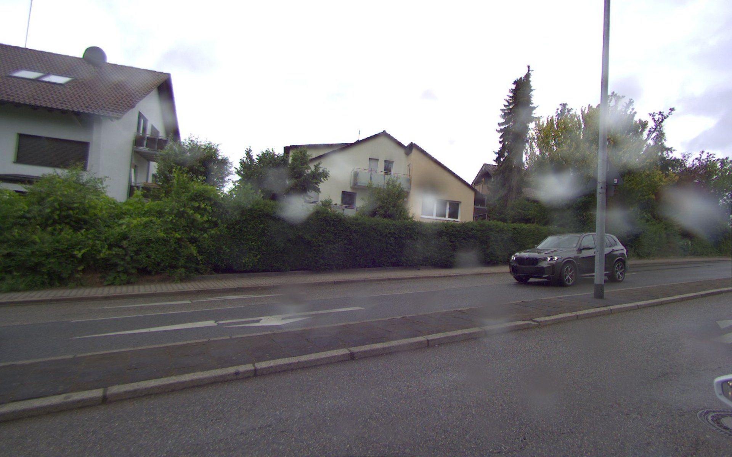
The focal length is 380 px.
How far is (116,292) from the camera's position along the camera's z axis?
9916 millimetres

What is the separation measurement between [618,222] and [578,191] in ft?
21.7

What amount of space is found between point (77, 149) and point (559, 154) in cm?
2846

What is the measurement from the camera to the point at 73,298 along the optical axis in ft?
30.5

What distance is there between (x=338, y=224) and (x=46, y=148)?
14832 millimetres

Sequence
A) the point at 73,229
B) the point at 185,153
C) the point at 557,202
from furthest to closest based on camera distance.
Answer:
the point at 557,202 > the point at 185,153 > the point at 73,229

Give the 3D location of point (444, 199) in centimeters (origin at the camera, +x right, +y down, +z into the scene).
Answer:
(591, -240, 2941)

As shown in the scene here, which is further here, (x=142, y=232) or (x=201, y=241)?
(x=201, y=241)

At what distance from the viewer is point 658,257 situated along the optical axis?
1054 inches

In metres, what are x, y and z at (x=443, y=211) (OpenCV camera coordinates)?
(5.86, -1.49, 29.40)

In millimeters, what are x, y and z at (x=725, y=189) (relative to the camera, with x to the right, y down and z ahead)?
(54530, -6224, 57349)

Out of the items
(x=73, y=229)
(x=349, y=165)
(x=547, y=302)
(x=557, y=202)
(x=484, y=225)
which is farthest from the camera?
(x=349, y=165)

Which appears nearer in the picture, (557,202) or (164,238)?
(164,238)

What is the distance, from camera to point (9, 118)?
57.4ft

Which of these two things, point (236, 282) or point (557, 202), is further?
point (557, 202)

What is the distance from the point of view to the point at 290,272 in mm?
14238

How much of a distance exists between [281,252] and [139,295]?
508 centimetres

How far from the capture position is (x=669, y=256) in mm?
29550

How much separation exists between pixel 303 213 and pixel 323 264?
2.15 m

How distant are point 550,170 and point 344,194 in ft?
52.3

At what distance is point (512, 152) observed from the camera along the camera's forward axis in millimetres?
30986

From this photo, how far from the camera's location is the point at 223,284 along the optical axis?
11.3 meters

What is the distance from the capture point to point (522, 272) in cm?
1328
